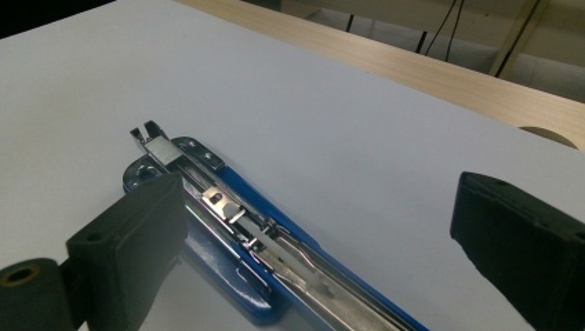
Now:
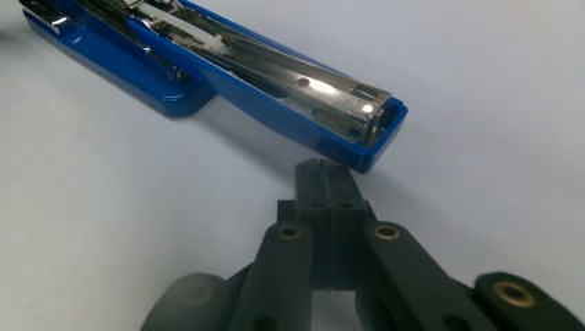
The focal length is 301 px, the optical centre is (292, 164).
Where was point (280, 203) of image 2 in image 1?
out of view
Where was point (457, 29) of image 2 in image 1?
hidden
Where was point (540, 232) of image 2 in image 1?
out of view
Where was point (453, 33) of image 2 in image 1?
hidden
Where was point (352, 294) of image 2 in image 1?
out of view
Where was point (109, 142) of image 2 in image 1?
out of view
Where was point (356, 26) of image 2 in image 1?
[424, 214]
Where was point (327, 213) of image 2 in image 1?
out of view
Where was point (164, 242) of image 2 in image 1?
out of view
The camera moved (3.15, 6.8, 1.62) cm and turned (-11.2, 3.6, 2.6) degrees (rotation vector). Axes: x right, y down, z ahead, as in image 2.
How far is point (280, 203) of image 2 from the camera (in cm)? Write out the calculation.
Match in image 1: out of view, so can't triangulate
Estimated depth ≈ 8.5 cm
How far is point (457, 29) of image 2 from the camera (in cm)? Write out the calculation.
Match in image 1: hidden, so can't triangulate
Estimated depth ≈ 16.5 cm
